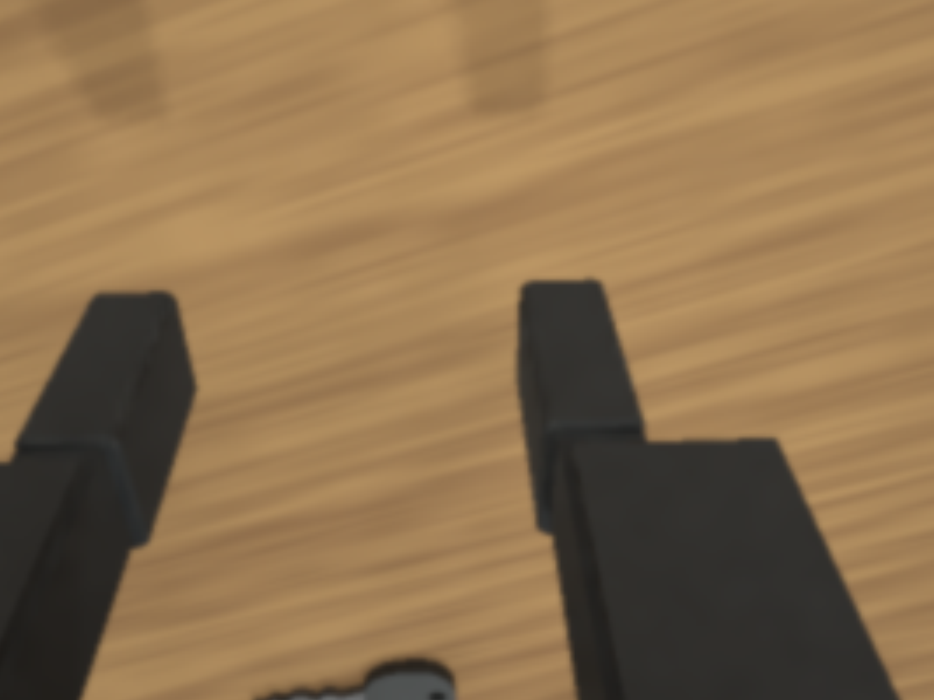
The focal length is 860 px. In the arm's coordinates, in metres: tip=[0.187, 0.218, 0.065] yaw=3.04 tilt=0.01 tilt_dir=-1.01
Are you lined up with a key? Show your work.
Key: at (379, 694)
Going straight down, the gripper lands at: (367, 216)
Offset right in the picture: about -0.005 m
Offset up in the picture: about -0.118 m
Picture right, in the arm's axes = (cos(yaw), sin(yaw)) = (cos(3.04), sin(3.04)) = (-0.995, 0.101)
Picture up, in the arm's axes = (-sin(yaw), cos(yaw)) = (-0.101, -0.995)
Move = offset right * picture right + offset up * picture up = -0.005 * (-0.995, 0.101) + (-0.118) * (-0.101, -0.995) = (0.017, 0.117) m
Target = tip + move = (0.187, 0.218) + (0.017, 0.117) = (0.204, 0.335) m
Distance to move = sqrt(0.017^2 + 0.117^2) = 0.118 m
Lined up (within 0.02 m)? 0.118 >= 0.02, so no
